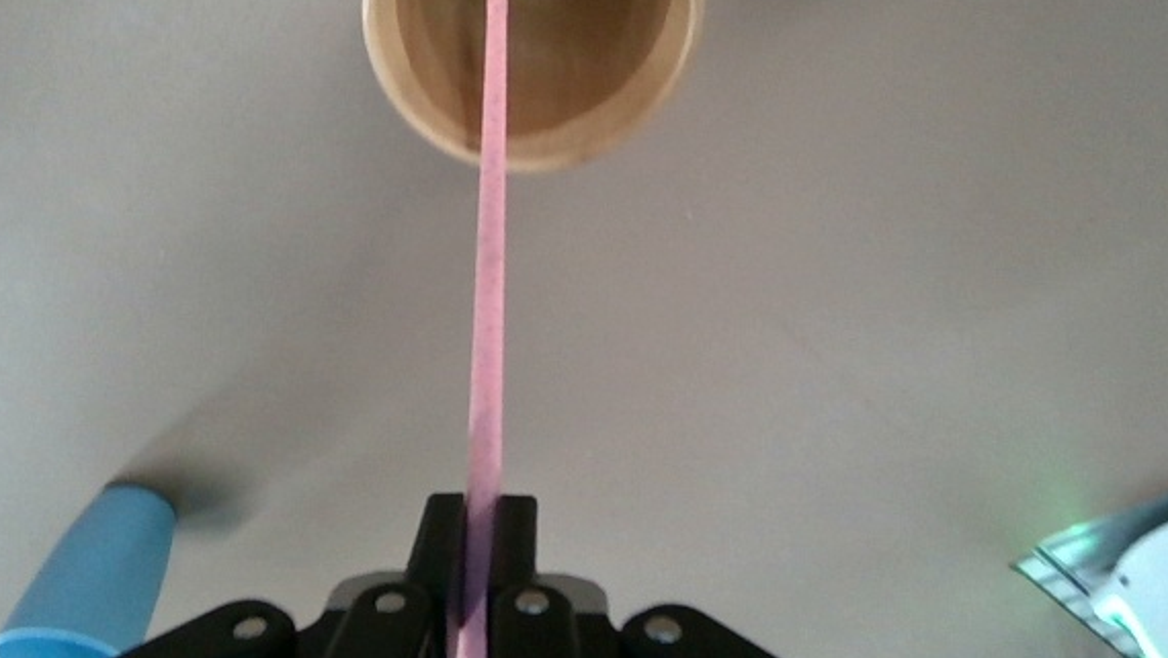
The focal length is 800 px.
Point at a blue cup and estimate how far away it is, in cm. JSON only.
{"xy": [85, 611], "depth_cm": 45.1}
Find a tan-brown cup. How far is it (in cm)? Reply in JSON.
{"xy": [589, 15], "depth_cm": 26.6}
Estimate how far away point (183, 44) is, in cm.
32.9
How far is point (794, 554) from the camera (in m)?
0.568
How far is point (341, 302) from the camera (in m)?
0.419
